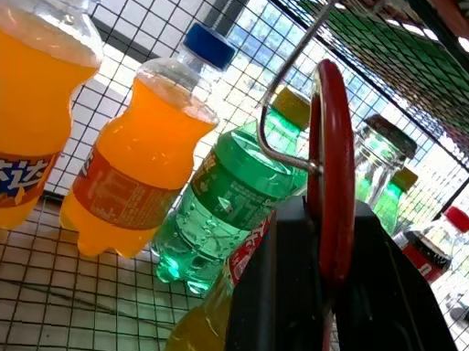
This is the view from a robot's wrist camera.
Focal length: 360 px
[request] What's the bottle at (135, 171)'s width? Measure in centimetres. Answer in JSON.
[reply] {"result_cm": 6.1}
[request] i need the depth for the red handle at (331, 190)
Measure in centimetres. Answer in JSON.
[reply] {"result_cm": 6.2}
[request] What is the real-world size of the bottle at (135, 171) at its longest? Measure in centimetres. Answer in JSON.
[reply] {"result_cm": 17.2}
[request] Looking at this photo, what's the depth of the bottle at (135, 171)? Measure in centimetres. Answer in JSON.
[reply] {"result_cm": 22.3}
